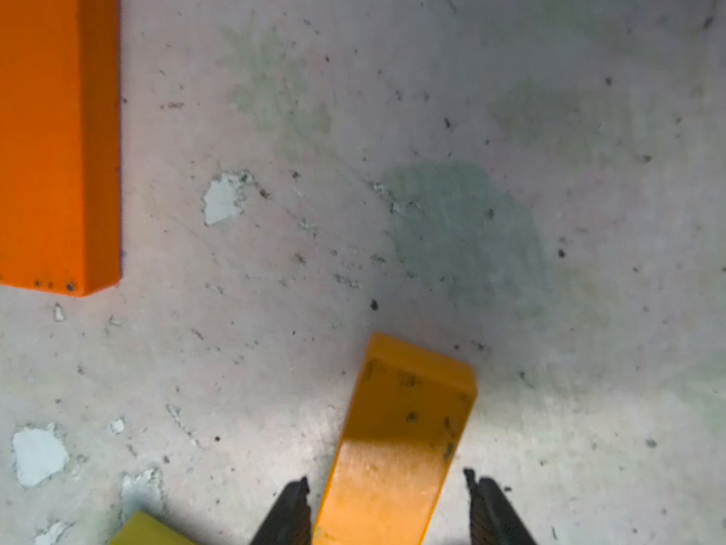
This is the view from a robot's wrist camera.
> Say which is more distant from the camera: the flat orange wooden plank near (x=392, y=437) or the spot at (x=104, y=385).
It would be the spot at (x=104, y=385).
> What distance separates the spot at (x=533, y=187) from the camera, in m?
Roughly 0.105 metres from the viewpoint.
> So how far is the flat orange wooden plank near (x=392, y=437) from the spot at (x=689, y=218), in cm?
I'd say 8.6 centimetres.
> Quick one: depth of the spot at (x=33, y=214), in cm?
About 11.0 centimetres.
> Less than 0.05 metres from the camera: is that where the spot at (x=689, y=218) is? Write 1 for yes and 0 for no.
0
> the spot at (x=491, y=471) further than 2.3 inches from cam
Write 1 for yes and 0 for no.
1
